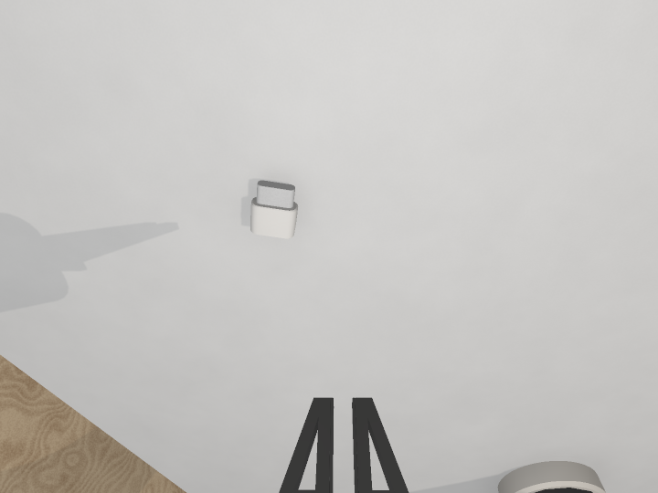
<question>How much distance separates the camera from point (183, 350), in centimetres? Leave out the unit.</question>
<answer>29.3</answer>
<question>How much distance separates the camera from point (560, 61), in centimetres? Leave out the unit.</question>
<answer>17.3</answer>
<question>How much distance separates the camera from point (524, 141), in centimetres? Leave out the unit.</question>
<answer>19.4</answer>
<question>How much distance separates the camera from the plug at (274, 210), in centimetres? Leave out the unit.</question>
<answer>20.8</answer>
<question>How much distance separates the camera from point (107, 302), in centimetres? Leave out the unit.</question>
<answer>26.8</answer>
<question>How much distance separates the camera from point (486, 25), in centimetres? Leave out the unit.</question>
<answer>16.6</answer>
